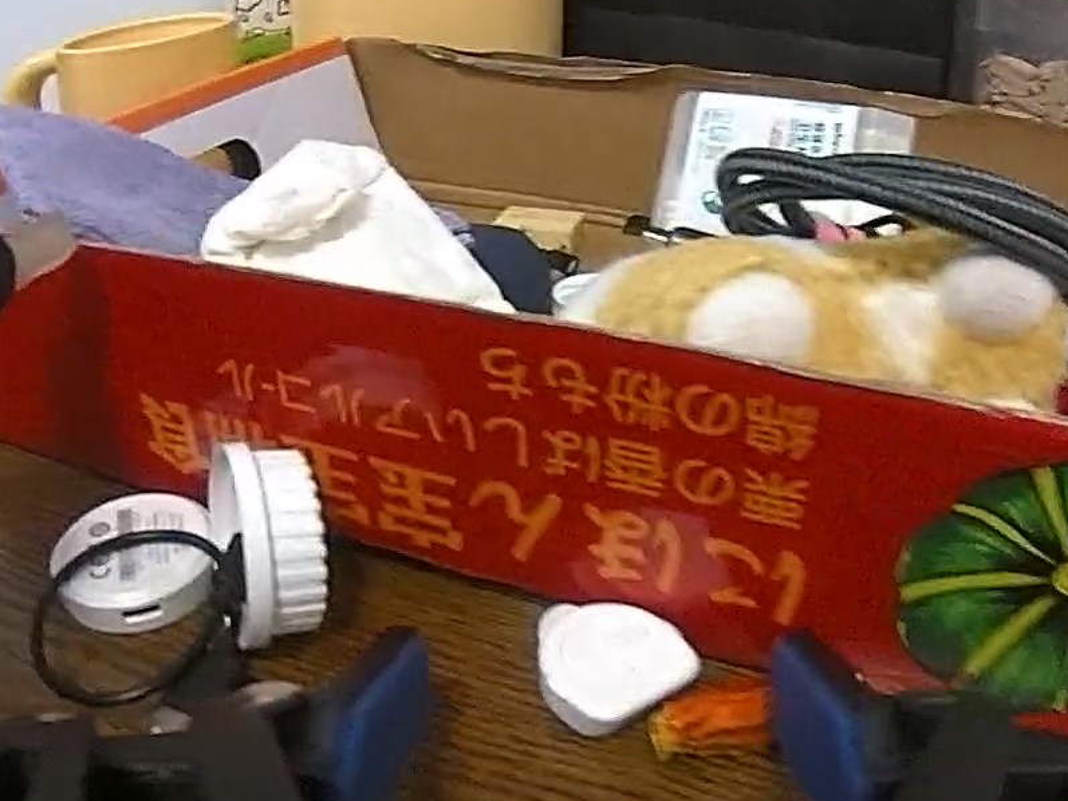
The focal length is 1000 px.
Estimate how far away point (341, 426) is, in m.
0.195
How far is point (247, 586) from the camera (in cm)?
17.4
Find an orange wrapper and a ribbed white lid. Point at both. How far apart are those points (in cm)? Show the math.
Orange wrapper: at (713, 711), depth ≈ 17.2 cm
Ribbed white lid: at (271, 543), depth ≈ 17.6 cm
Offset in the image plane ≈ 8.6 cm
Depth offset = 17.6 − 17.2 = 0.4 cm
Straight-line distance = √(offset in the image plane² + depth offset²) = √(8.6² + 0.4²) = 8.6 cm
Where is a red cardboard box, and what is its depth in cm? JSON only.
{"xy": [468, 411], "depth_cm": 18.2}
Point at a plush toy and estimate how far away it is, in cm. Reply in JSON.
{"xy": [816, 304], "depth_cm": 17.8}
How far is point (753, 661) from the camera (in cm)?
19.2
